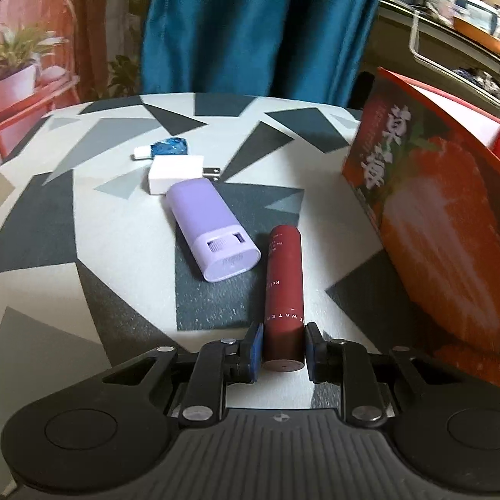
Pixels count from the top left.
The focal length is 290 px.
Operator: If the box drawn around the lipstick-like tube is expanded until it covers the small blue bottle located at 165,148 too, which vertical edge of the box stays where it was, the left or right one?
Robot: Right.
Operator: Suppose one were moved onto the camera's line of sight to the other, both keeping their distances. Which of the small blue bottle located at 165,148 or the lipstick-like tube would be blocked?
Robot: The small blue bottle.
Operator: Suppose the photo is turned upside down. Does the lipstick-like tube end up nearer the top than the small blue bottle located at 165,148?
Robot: Yes.
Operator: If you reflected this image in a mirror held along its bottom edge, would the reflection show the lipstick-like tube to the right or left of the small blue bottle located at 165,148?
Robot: Right.
